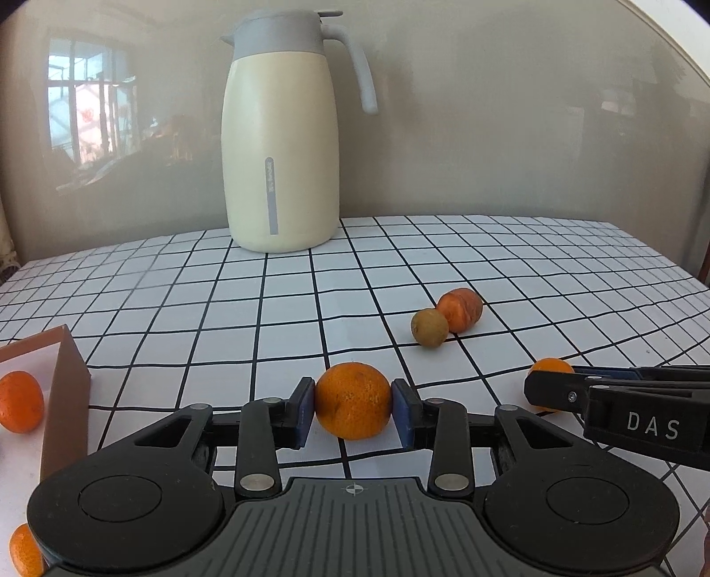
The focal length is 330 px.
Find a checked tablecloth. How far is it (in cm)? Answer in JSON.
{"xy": [266, 311], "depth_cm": 25.5}
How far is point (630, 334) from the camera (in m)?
0.225
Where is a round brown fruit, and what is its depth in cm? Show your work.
Position in the image: (430, 327)
Edges: (421, 310), (439, 346)
Span in the image = √((439 - 421)² + (346 - 310)²) = 40 px
Physical span ≈ 2.6 cm
Depth = focal length · physical span / span in the image = 330 · 2.6 / 40 = 21.4 cm
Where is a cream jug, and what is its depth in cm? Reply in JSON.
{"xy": [282, 146], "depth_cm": 28.5}
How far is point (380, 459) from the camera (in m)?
0.148
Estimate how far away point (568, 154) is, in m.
0.467
